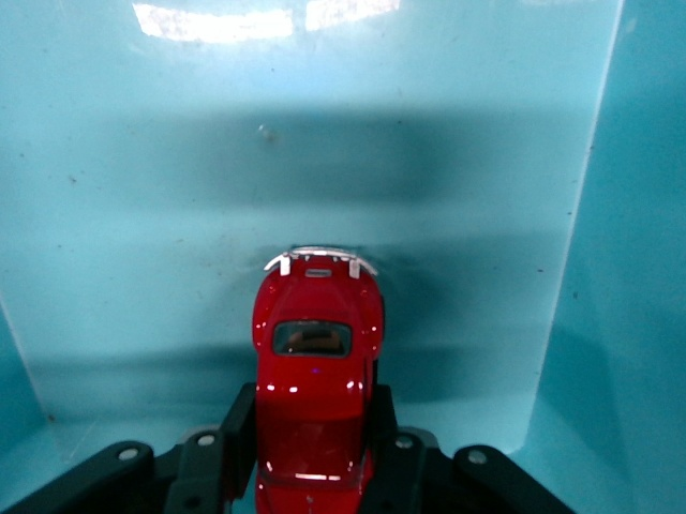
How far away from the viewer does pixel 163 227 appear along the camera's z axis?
14.9 centimetres

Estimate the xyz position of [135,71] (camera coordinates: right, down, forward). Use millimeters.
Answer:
(-66, -59, 129)

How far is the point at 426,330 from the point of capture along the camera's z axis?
17.0 cm

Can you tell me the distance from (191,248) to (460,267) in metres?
0.101

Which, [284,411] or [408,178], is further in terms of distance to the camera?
[408,178]

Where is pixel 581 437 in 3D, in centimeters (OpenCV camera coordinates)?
(9.0, 6.8, 15.6)

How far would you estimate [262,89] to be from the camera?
13.2 cm

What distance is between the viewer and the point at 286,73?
5.13 inches

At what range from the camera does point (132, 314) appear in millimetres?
162

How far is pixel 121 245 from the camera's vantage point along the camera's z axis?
0.151 m

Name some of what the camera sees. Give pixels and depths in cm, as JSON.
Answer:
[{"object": "red beetle toy", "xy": [315, 363], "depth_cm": 12.4}]

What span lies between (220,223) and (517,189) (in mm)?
107

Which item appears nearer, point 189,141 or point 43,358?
point 189,141

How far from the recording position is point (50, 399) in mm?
177

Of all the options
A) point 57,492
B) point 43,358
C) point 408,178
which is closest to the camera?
point 57,492

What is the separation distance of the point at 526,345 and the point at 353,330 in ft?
0.288

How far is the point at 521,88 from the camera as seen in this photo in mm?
134

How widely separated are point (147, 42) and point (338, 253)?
0.090m
